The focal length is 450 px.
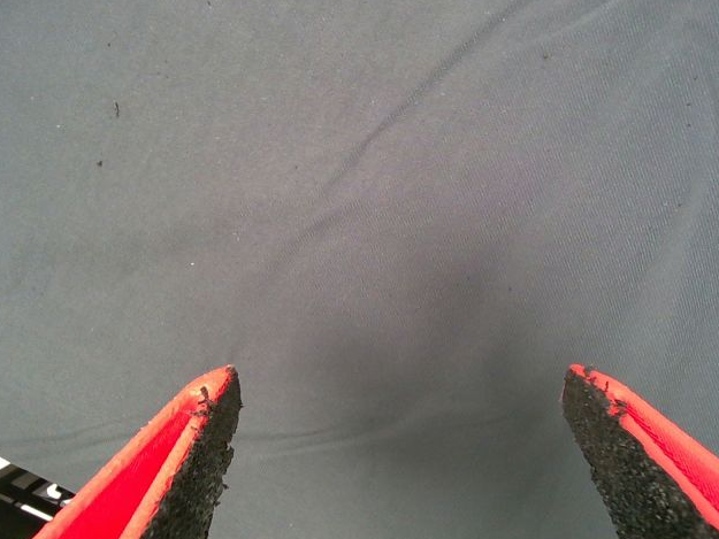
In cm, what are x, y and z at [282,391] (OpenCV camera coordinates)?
(-3.5, 5.5, 20.0)

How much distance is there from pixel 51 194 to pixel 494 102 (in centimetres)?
18.7

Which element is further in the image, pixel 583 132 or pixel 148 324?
pixel 148 324

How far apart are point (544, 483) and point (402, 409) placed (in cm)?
7.6

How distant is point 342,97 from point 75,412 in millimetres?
188

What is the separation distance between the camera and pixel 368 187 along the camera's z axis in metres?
0.18

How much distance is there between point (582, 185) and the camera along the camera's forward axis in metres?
0.18

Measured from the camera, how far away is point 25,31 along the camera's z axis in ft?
0.58

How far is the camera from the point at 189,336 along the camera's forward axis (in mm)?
196

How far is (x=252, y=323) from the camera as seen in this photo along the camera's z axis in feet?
0.64

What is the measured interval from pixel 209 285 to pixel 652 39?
0.20 meters

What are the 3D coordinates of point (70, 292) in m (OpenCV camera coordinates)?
(-0.128, 0.010, 0.195)

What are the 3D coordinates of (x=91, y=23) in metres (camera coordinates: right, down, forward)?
(-0.105, -0.096, 0.174)

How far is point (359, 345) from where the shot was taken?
19.4cm

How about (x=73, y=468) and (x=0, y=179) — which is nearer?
(x=0, y=179)

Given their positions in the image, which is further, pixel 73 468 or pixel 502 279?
pixel 73 468

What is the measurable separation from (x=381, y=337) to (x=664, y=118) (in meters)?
0.14

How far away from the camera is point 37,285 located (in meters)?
0.20

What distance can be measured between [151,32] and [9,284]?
0.412 ft

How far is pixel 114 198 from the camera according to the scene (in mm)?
186

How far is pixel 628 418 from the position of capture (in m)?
0.08
